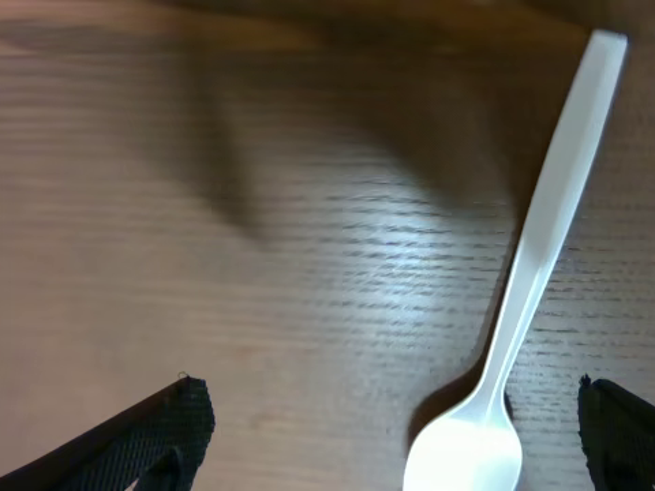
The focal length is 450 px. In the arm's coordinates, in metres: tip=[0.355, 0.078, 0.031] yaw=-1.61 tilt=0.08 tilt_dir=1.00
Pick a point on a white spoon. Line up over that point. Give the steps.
White spoon: at (466, 450)
Spot straight below the gripper: (396, 302)
Gap right in the image ≈ 0.025 m
Gap up in the image ≈ -0.052 m
Image right, in the arm's axes = (cos(yaw), sin(yaw)) = (cos(-1.61), sin(-1.61)) = (-0.039, -0.999)
Image up, in the arm's axes = (-sin(yaw), cos(yaw)) = (0.999, -0.039)
Move = gap right × image right + gap up × image up = 0.025 × (-0.039, -0.999) + (-0.052) × (0.999, -0.039) = (-0.053, -0.023) m
New position = tip + move = (0.355, 0.078) + (-0.053, -0.023) = (0.302, 0.055) m
Distance to move = √((-0.053)² + (-0.023)²) = 0.058 m
Lined up already (within 0.02 m)? 0.058 ≥ 0.02, so no
